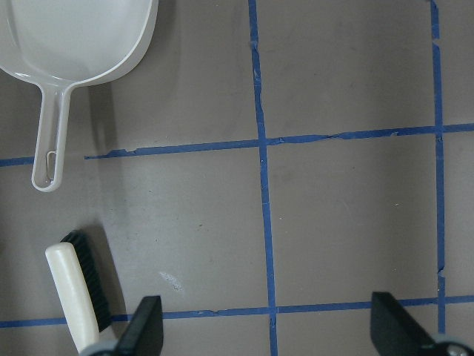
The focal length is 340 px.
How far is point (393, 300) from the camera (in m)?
0.14
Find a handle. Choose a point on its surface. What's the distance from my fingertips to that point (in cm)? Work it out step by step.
Where the fingertips would meet: at (263, 302), depth ≈ 16.0 cm
Handle: at (47, 177), depth ≈ 40.8 cm
Forward = object depth - fingertip depth = 40.8 - 16.0 = 24.8 cm
Right of the fingertips ≈ -23.9 cm
Down from the fingertips ≈ -5.8 cm
Total distance = sqrt(forward^2 + right^2 + down^2) = sqrt(24.8^2 + (-23.9)^2 + (-5.8)^2) = 34.9 cm
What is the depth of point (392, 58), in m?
0.45
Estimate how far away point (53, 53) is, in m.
0.47
